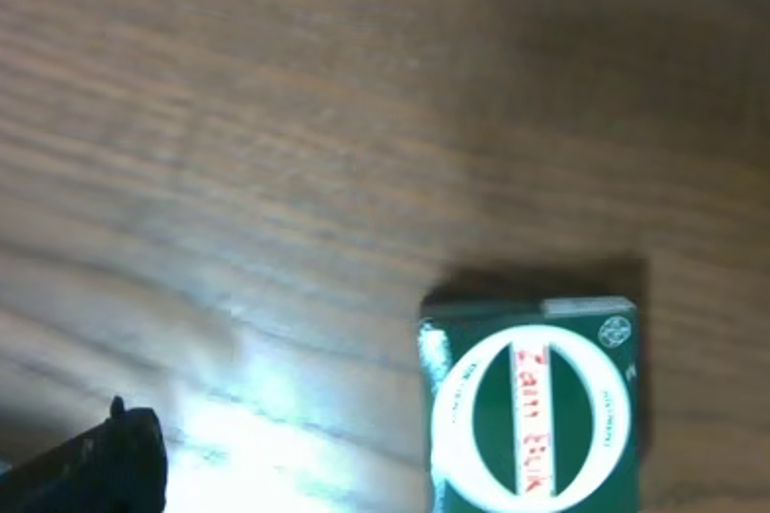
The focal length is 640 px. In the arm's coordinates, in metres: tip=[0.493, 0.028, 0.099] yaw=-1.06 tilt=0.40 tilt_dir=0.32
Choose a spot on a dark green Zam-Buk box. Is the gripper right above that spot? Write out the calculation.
Dark green Zam-Buk box: at (528, 363)
Where the gripper would land: (453, 343)
Gap right in the image ≈ 0.021 m
Gap up in the image ≈ -0.006 m
Image right, in the arm's axes = (cos(yaw), sin(yaw)) = (cos(-1.06), sin(-1.06)) = (0.489, -0.872)
Image up, in the arm's axes = (-sin(yaw), cos(yaw)) = (0.872, 0.489)
Move = gap right × image right + gap up × image up = 0.021 × (0.489, -0.872) + (-0.006) × (0.872, 0.489) = (0.005, -0.021) m
Goal = tip + move = (0.493, 0.028) + (0.005, -0.021) = (0.498, 0.007) m
Length of the move = √(0.005² + (-0.021)²) = 0.022 m
Lined up (within 0.02 m)? 0.022 ≥ 0.02, so no
